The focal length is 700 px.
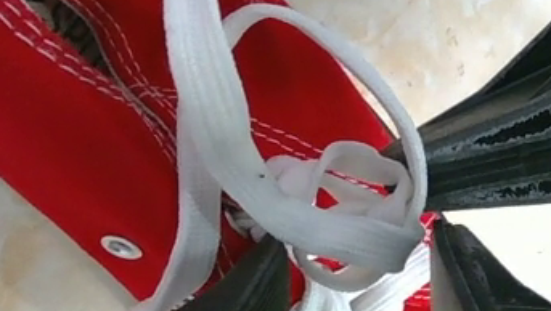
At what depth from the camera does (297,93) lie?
0.540 ft

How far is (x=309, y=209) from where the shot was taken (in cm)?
12.4

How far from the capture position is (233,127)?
0.372ft

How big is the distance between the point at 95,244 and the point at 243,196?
0.038m

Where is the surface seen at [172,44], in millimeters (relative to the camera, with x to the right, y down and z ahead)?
(-15, -17, 107)

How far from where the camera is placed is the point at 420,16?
242 mm

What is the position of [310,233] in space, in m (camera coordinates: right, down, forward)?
(0.007, 0.014, 0.123)

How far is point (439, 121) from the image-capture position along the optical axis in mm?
145

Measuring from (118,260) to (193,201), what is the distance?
2.6cm

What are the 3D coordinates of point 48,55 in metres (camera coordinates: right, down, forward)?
(-0.034, -0.015, 0.112)

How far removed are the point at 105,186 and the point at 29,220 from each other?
0.060 metres

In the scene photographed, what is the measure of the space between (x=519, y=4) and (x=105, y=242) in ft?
0.660

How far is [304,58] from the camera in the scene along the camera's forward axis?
163 mm

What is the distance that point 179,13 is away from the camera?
0.106 m

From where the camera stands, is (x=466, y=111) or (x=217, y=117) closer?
(x=217, y=117)

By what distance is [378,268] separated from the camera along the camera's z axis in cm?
12.9

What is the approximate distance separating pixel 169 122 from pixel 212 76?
0.035m

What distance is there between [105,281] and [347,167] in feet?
0.264

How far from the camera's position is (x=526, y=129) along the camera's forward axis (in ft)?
0.401
